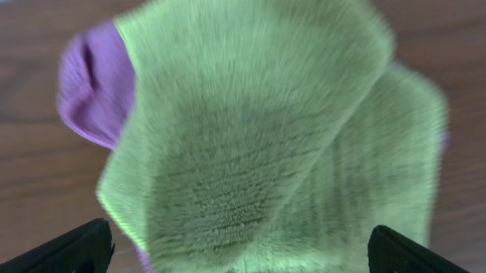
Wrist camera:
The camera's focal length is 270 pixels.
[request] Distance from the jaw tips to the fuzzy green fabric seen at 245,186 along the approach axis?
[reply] 4.7 cm.
